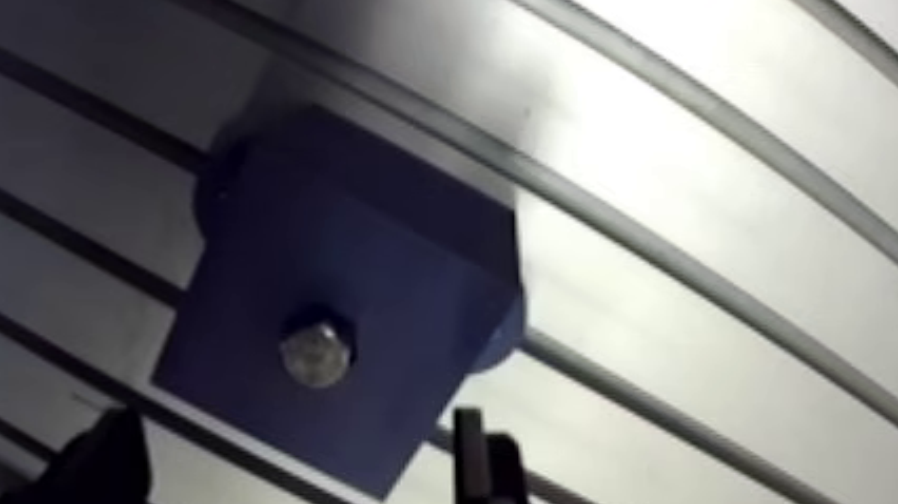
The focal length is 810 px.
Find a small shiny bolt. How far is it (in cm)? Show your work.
Location: (317, 353)
Opposite edges: (300, 327), (335, 385)
Size in pixels = √((335 - 300)² + (385 - 327)²) = 68 px
True size ≈ 1.7 cm
Distance from the camera = focal length × true size / size in pixels = 810 × 1.7 / 68 = 20.2 cm
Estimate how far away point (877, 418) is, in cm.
28.1
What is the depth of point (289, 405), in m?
0.213
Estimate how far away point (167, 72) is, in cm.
24.4
